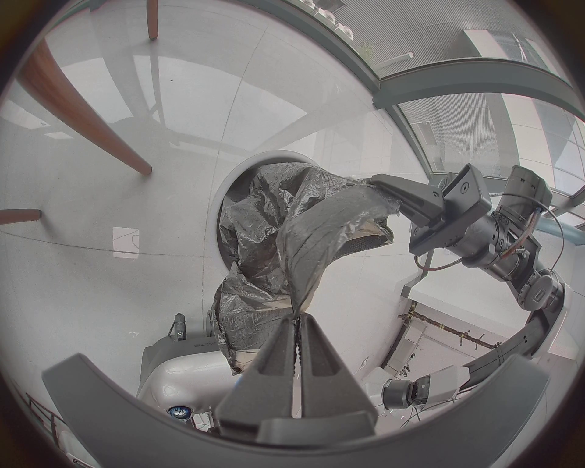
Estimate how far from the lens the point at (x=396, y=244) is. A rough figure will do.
That's 110cm.
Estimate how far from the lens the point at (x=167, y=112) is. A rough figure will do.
That's 25cm.
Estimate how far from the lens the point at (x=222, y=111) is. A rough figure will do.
That's 32cm.
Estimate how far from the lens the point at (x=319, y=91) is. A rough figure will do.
That's 46cm.
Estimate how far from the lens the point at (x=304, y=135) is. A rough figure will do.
That's 47cm.
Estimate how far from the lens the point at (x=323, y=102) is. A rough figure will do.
That's 48cm.
